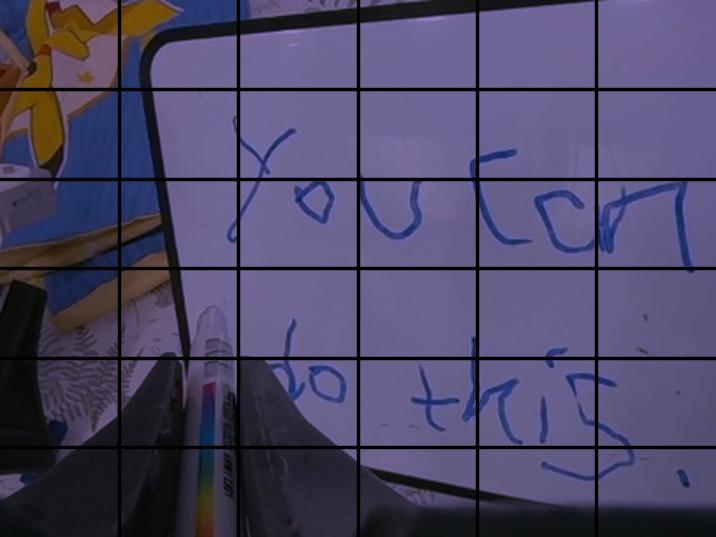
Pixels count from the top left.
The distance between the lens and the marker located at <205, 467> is 10.5 centimeters.
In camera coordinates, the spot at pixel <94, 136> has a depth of 58.0 centimeters.
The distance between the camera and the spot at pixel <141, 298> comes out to 49.3 centimeters.
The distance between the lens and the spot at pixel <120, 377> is 46.0 centimeters.
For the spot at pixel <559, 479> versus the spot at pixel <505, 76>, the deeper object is the spot at pixel <559, 479>.
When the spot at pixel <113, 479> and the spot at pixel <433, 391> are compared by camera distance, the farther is the spot at pixel <433, 391>.
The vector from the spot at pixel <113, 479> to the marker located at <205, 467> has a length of 2.4 centimeters.
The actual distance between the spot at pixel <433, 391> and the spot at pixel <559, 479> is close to 6.2 centimeters.
